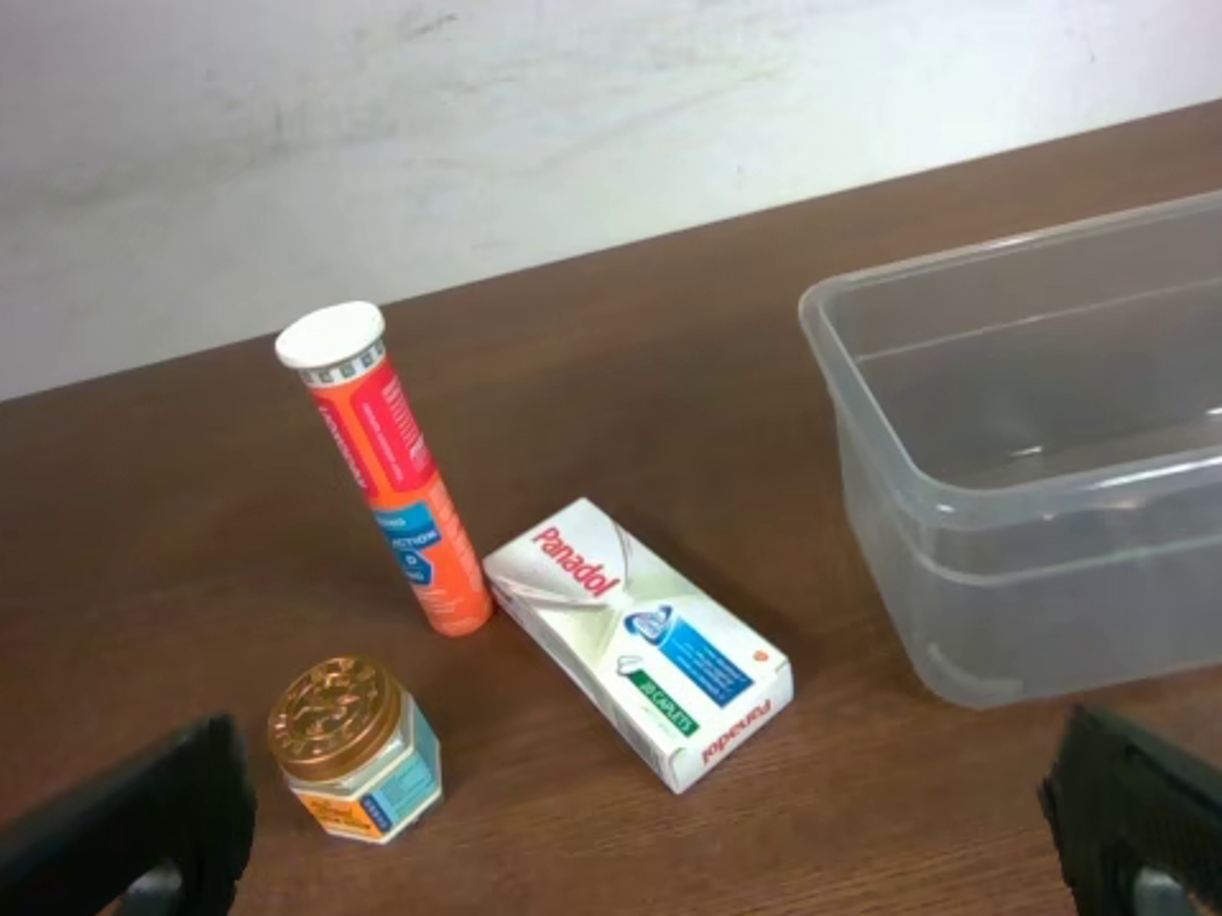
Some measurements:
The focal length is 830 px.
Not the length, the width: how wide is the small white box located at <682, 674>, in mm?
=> That'd be about 51 millimeters.
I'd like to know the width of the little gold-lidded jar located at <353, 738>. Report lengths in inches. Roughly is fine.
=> It measures about 2 inches.
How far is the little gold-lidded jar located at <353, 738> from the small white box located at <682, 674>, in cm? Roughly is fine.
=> I'd say 10 centimeters.
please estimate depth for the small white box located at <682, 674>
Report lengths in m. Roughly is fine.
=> 0.27 meters, roughly.
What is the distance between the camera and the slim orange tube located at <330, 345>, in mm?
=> Around 255 millimeters.
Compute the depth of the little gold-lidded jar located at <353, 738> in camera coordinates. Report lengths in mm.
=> Maybe 243 millimeters.
